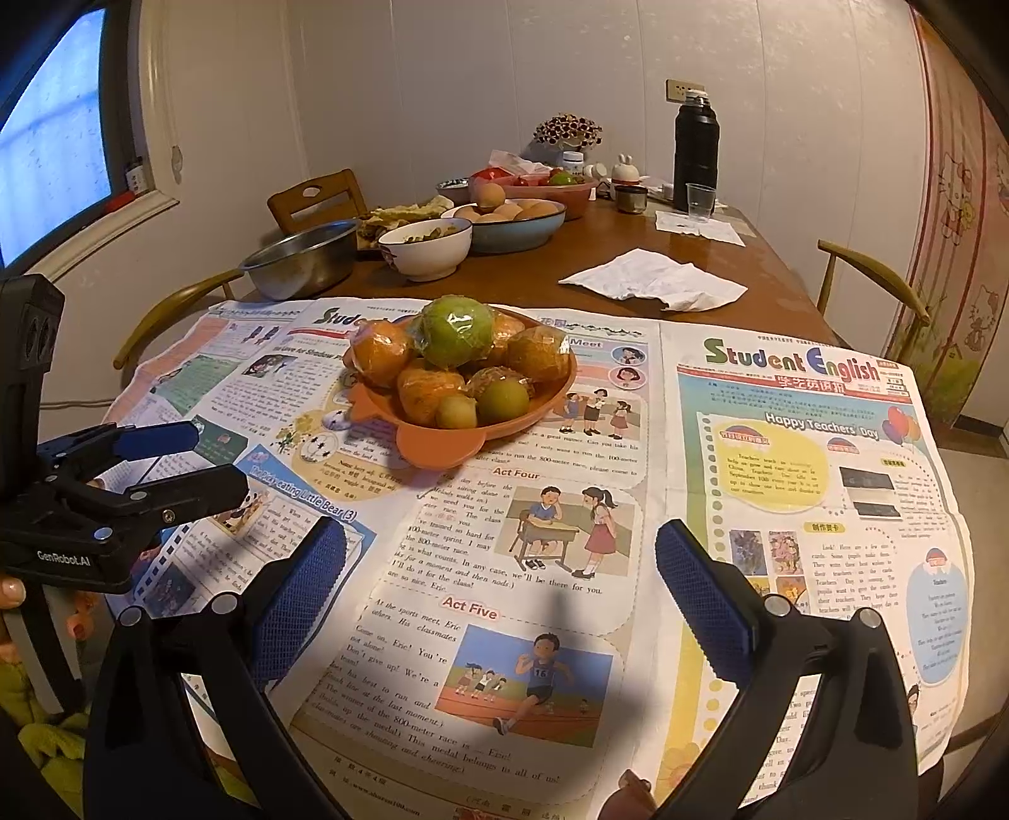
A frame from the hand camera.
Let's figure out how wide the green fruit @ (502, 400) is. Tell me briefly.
That'd be about 2.8cm.

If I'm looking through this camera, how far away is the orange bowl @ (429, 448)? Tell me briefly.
The orange bowl @ (429, 448) sits about 19.0cm away.

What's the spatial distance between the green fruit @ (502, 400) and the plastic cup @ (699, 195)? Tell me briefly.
roughly 71.1cm

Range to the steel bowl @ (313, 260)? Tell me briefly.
I'd say 41.3cm.

